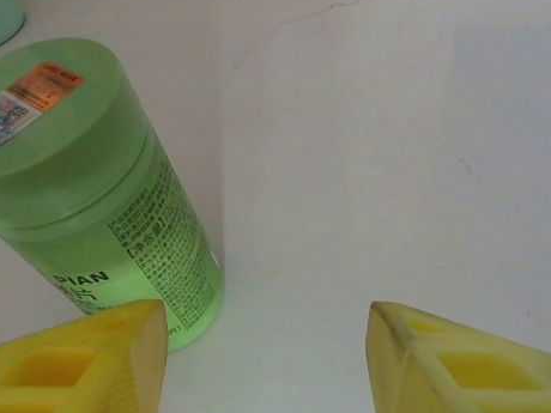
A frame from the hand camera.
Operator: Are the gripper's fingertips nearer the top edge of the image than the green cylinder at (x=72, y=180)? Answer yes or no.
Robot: No
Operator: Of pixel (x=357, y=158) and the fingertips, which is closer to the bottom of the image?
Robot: The fingertips
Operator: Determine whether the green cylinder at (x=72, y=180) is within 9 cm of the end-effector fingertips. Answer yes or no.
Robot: Yes
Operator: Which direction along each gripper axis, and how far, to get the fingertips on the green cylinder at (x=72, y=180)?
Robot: Left: 4.3 cm, then up: 2.1 cm, then forward: 2.0 cm
